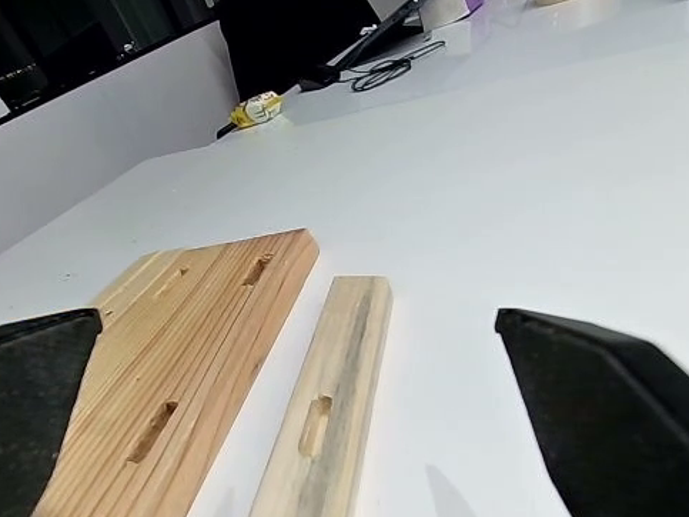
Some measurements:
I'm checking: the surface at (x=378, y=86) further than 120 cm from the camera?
No.
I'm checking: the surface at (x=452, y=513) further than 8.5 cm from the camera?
Yes.
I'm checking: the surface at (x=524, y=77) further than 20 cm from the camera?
Yes.
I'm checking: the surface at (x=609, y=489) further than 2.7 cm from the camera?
Yes.
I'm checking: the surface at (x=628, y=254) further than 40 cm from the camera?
No.
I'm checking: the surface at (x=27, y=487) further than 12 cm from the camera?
No.
